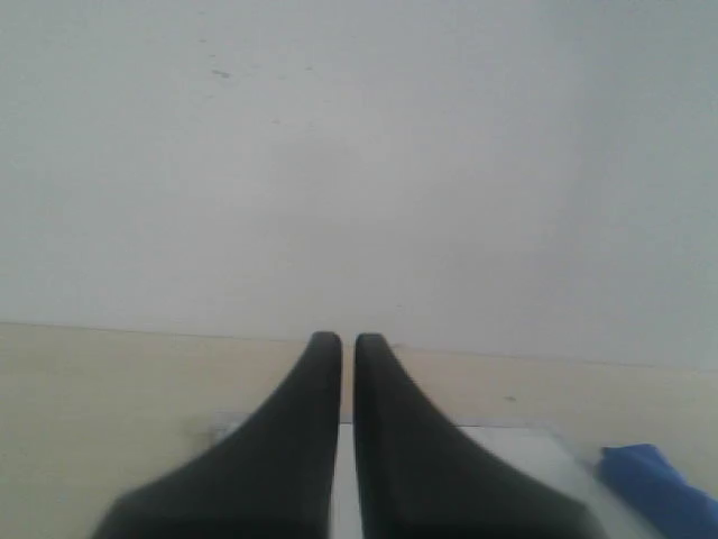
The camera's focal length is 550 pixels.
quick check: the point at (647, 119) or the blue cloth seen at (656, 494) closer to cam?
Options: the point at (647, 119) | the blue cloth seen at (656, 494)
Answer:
the blue cloth seen at (656, 494)
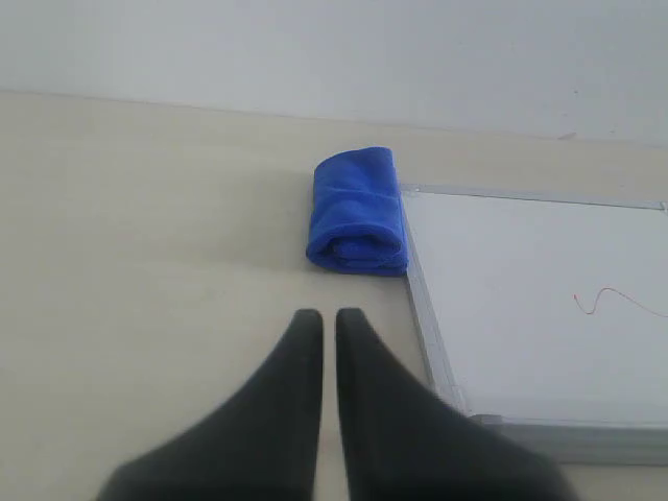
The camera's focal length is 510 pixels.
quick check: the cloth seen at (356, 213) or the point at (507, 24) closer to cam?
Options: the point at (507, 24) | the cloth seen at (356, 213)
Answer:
the cloth seen at (356, 213)
